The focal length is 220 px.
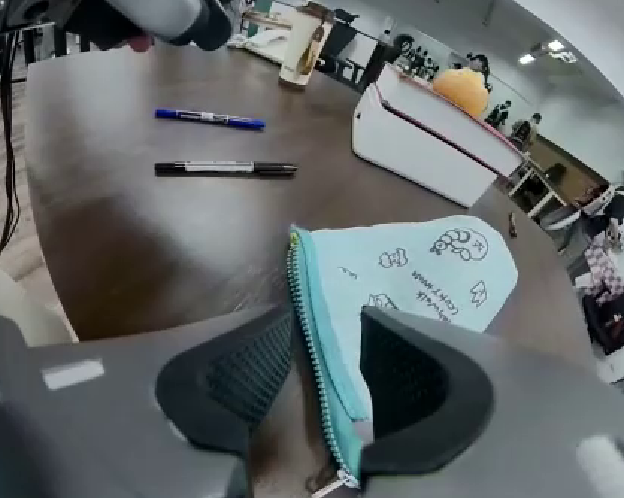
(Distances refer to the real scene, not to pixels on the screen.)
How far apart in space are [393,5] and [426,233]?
5750 mm

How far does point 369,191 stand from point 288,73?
1.165 ft

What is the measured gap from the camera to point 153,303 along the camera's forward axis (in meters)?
0.125

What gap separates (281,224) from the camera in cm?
19.6

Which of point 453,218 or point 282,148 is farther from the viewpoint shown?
point 282,148

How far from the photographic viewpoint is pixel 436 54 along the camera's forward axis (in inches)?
125.01

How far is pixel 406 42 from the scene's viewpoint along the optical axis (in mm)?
1385

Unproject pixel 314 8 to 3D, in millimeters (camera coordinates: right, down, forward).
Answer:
(-3, -454, 278)

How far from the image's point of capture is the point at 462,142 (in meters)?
0.275

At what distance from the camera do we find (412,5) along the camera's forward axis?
2.621 meters

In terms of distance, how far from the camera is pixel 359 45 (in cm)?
185.9

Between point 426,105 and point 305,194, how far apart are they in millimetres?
214

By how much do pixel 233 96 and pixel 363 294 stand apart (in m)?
0.361

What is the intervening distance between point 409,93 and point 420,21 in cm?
549.5

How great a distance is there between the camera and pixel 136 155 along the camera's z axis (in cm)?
17.6

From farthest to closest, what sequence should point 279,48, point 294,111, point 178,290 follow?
point 279,48 → point 294,111 → point 178,290

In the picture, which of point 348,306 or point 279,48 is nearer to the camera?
point 348,306

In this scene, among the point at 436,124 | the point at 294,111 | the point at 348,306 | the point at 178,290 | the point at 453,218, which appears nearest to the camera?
the point at 178,290

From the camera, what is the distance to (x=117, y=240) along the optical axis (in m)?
0.133

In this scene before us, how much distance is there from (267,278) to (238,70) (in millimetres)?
489

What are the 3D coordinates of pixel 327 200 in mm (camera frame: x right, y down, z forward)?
(17, -52, 236)

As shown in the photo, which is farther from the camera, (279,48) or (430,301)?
(279,48)

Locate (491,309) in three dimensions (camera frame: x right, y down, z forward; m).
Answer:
(0.137, 0.053, 0.147)
